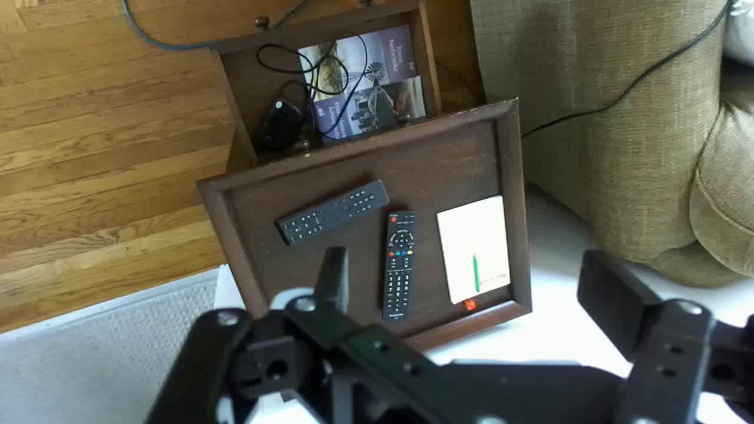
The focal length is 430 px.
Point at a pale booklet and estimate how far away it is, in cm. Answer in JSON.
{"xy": [472, 224], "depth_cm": 77.4}
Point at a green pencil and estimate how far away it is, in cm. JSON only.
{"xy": [475, 254], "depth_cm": 79.5}
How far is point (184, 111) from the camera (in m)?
1.196
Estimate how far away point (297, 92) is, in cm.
81.7
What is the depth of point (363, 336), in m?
0.094
